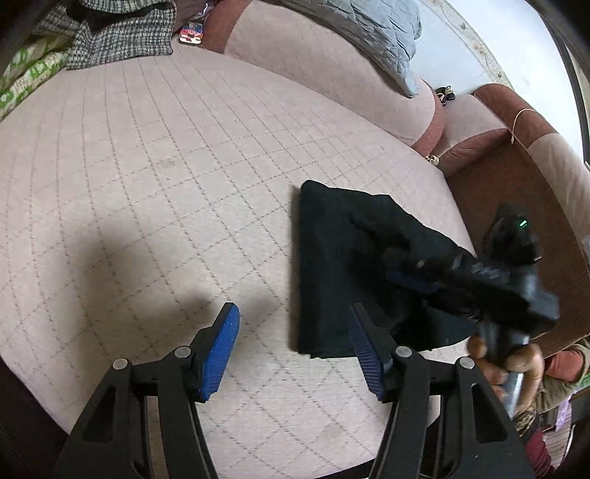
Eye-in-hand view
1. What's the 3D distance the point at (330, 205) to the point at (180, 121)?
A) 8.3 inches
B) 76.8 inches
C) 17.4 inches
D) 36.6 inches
A)
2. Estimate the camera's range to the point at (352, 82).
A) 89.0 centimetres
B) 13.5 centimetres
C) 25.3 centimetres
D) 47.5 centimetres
D)
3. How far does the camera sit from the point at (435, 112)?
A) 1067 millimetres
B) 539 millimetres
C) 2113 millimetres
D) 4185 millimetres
B)
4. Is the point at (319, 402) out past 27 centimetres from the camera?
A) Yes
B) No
B)
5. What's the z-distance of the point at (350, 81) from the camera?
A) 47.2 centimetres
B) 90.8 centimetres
A)
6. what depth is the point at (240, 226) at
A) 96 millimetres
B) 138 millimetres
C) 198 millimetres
C)
